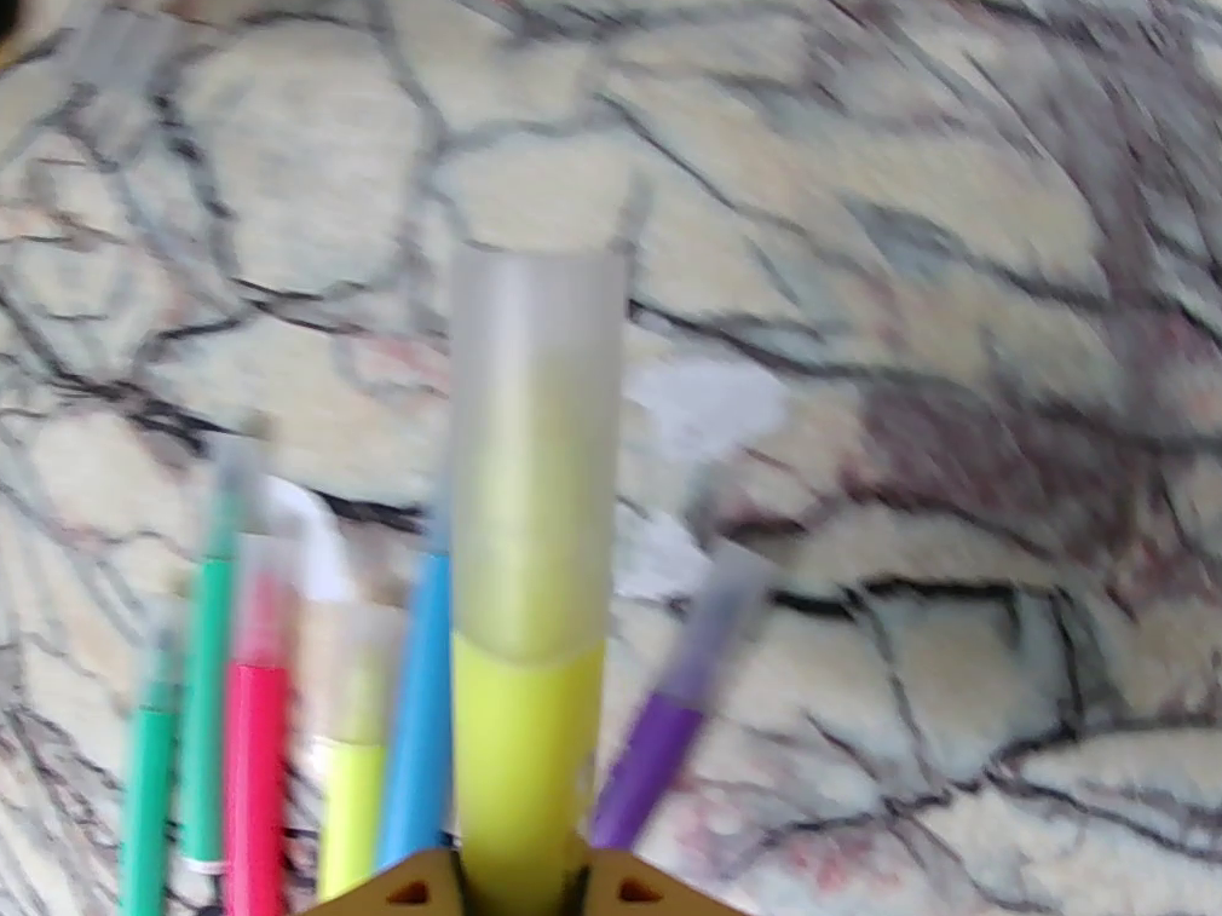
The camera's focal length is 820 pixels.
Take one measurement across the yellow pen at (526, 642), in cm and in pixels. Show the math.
Physical size ≈ 1.4 cm
Edges: (452, 641), (603, 645)
Apparent size = √((603 − 452)² + (645 − 641)²) = 151 px
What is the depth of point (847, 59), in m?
0.18
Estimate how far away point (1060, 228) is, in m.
0.16
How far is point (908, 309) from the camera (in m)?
0.17
